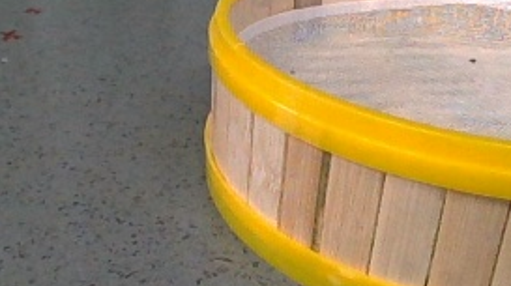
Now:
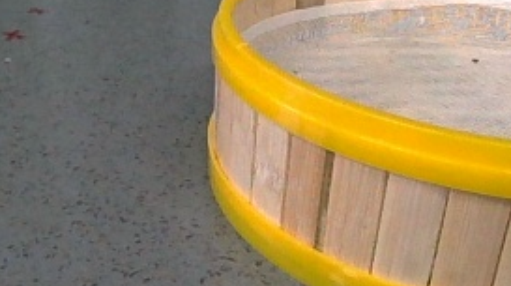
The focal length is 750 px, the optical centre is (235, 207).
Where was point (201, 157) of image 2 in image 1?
[198, 158]
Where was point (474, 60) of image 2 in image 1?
[472, 60]
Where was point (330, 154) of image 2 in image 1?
[327, 154]
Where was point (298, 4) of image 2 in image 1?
[295, 4]
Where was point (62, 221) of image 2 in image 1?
[58, 222]
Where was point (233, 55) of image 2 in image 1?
[229, 55]
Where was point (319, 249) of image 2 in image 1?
[315, 250]
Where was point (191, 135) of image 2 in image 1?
[188, 135]
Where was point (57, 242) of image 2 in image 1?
[53, 242]
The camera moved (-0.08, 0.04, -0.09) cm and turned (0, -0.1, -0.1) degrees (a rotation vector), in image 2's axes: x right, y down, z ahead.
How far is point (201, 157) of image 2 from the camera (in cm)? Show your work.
Match in image 1: (198, 158)
Lens distortion: small
With the camera's turn undone = (198, 158) rotated by (0, 0.1, 0.1) degrees = (199, 158)
Parallax in x = 199 - 201 = -2 px, too small to triangulate
Depth by eye ~ 32.0 cm
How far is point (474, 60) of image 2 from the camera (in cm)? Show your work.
Match in image 1: (472, 60)
Lens distortion: small
With the camera's turn undone = (472, 60) rotated by (0, 0.1, 0.1) degrees = (474, 60)
Parallax in x = 474 - 474 = 0 px, too small to triangulate
Depth by eye ~ 35.6 cm
